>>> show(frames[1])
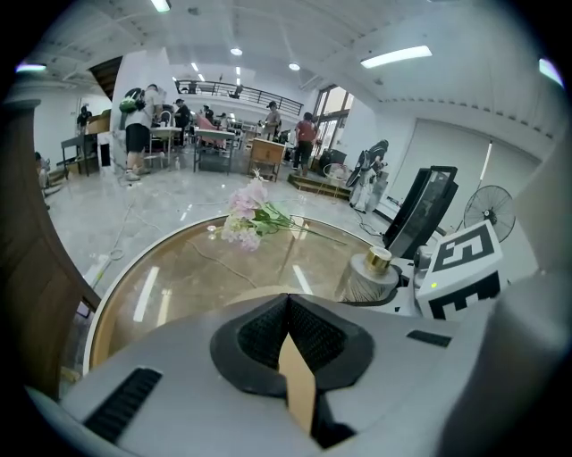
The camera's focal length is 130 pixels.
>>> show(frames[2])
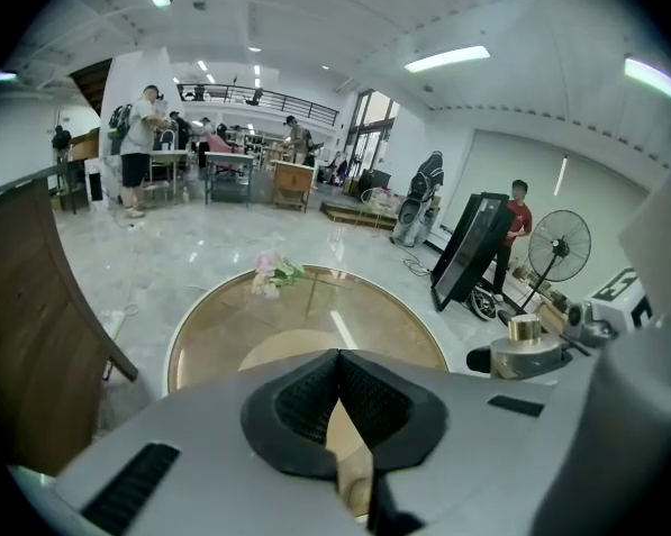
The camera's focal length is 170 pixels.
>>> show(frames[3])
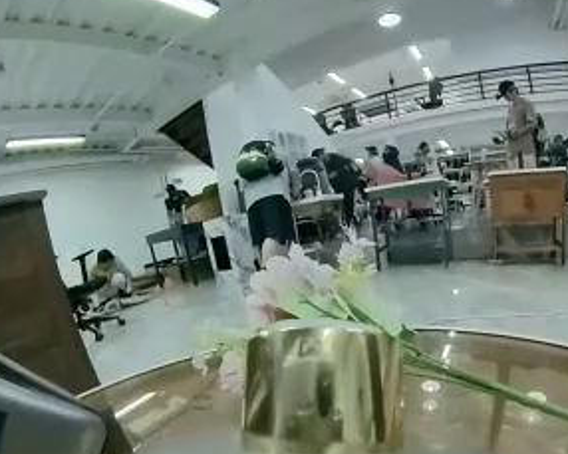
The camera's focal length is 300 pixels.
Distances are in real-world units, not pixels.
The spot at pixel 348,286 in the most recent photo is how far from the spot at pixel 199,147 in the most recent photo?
5.74 m.
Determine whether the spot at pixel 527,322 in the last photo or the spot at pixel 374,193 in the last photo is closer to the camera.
The spot at pixel 527,322 in the last photo.
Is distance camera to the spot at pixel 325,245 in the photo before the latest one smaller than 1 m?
No.
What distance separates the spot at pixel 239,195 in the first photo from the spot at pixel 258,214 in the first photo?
0.05 m.
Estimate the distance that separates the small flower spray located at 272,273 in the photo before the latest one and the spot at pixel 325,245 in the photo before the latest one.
1.50 m.
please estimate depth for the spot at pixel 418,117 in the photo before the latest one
2.76 m.
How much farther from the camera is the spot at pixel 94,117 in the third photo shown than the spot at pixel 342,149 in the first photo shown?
0.55 m.
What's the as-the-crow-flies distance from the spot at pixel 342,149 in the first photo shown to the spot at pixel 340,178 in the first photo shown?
1.15 m.
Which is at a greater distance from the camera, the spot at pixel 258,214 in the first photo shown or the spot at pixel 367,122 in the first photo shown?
The spot at pixel 367,122 in the first photo shown.
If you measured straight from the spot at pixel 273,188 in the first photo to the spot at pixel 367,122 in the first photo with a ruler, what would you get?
3.49 m.
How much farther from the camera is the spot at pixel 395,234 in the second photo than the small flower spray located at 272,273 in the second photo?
2.41 m.
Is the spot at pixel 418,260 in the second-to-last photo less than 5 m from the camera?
Yes.
